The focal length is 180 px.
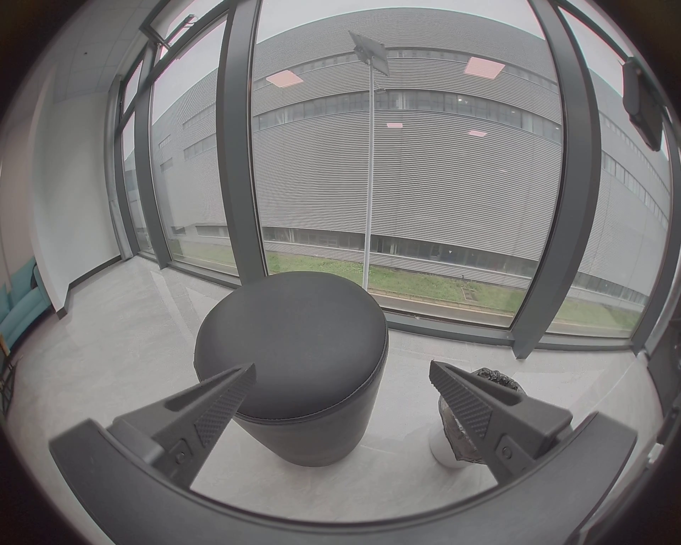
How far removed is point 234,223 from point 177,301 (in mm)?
785

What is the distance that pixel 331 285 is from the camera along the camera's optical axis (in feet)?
1.095

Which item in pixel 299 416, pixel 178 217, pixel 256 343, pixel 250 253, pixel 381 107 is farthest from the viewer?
pixel 178 217

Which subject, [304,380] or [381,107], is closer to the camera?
[304,380]

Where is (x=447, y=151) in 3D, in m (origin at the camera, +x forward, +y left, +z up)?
(0.514, -0.375, 0.430)

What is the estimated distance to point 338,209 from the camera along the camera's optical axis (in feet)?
2.474

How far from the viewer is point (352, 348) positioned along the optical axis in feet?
0.727

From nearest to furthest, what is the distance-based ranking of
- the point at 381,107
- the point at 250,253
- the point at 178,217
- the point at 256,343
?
the point at 256,343
the point at 381,107
the point at 250,253
the point at 178,217

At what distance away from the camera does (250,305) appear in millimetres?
290

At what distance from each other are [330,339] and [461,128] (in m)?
0.766

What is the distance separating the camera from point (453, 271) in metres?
0.707

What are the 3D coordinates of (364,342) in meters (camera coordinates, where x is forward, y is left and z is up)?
(0.229, -0.031, -0.088)

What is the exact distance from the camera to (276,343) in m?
0.227

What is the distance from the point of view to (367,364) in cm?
20.6

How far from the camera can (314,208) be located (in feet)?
2.574

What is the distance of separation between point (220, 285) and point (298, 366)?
4.051 ft

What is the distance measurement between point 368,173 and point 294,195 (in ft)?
1.142

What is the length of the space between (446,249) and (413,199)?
242mm

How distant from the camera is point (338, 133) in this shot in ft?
1.971

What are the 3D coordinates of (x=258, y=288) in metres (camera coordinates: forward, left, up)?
(0.328, 0.155, -0.028)

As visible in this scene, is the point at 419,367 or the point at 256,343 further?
the point at 419,367

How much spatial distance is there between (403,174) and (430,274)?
42.9 cm
